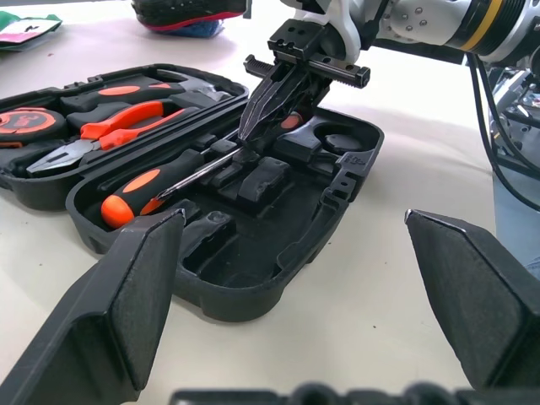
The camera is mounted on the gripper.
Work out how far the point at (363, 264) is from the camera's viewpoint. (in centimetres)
20.5 centimetres, roughly.
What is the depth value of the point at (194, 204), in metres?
That's 0.210 metres.
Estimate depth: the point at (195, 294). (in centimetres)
Close to 15.2 centimetres.
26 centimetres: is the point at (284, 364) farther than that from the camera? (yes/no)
no
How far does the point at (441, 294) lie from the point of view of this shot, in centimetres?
I'd estimate 8.3 centimetres.
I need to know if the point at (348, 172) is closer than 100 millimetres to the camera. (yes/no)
no
